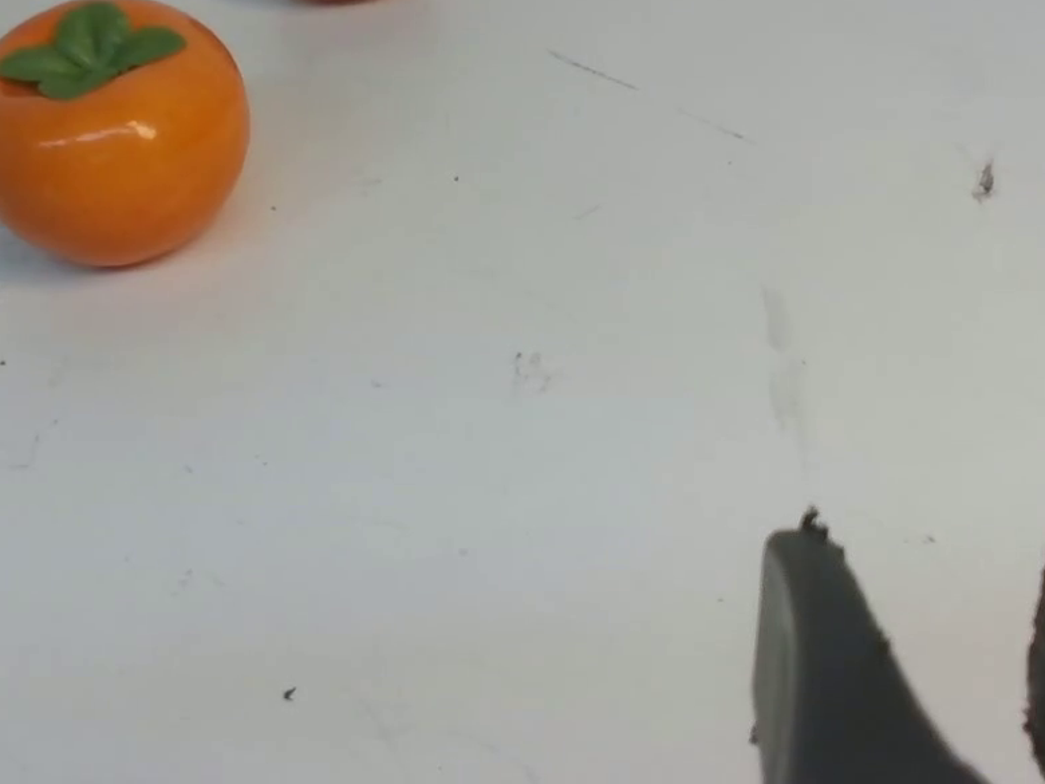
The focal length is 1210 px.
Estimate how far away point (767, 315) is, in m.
0.33
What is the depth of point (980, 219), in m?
0.35
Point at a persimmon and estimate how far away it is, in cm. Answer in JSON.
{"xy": [106, 122], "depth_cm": 33.0}
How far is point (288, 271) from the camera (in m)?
0.36
